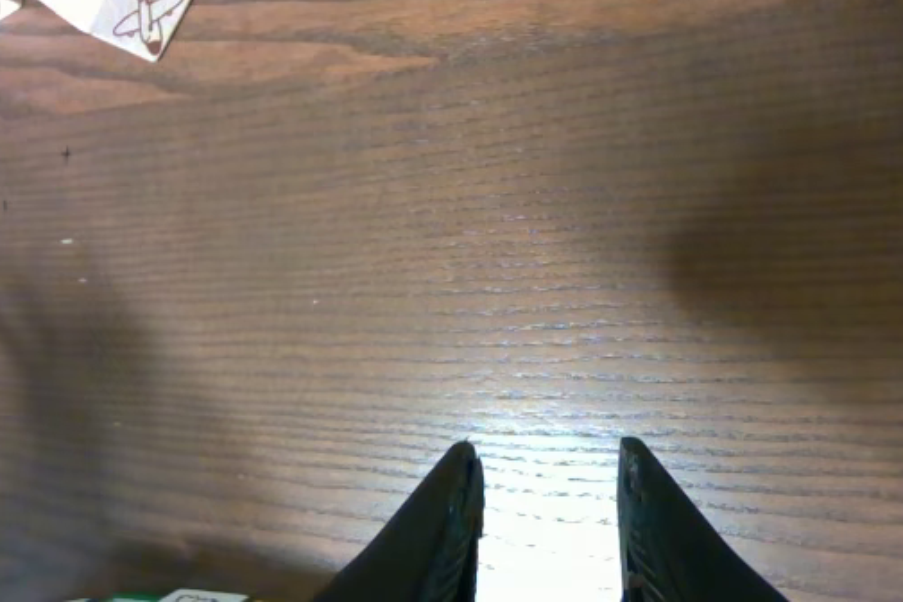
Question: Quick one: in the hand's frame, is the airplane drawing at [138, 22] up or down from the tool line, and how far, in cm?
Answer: up by 6.8

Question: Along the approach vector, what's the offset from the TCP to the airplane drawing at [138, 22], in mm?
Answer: 153

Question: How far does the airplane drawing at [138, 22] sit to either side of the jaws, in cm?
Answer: left by 14.4

